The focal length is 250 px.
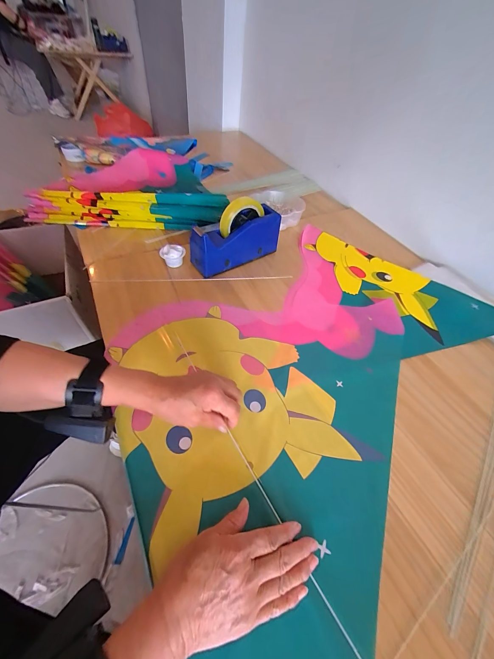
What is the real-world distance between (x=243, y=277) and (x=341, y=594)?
1.668 ft

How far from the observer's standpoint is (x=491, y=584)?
0.938 feet

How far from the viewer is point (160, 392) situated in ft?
0.998

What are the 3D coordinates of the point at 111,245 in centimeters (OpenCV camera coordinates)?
(-33.2, -20.6, 61.9)

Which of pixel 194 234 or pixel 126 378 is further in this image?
pixel 194 234

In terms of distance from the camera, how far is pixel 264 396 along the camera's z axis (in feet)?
1.290

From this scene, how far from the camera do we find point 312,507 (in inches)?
12.25

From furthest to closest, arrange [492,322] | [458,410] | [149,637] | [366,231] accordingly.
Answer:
[366,231], [492,322], [458,410], [149,637]

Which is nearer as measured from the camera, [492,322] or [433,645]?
[433,645]

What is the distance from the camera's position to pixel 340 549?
29.2cm

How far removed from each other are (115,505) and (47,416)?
60.2cm

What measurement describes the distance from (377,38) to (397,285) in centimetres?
43.7

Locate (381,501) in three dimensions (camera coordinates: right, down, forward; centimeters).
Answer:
(17.4, 22.2, 32.7)

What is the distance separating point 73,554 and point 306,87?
1.367m

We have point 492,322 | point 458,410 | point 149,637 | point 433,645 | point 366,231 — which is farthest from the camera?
point 366,231

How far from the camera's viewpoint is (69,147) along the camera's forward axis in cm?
86.4

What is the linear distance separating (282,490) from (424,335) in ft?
1.341

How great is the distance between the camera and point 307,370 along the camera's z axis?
0.428 metres

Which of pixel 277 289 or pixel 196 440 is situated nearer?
pixel 196 440

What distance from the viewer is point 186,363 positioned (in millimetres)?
421

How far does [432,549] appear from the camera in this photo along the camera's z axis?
30.0cm

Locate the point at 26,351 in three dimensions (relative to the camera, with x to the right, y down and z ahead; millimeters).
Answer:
(-231, 23, 265)

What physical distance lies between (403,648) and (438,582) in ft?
0.246
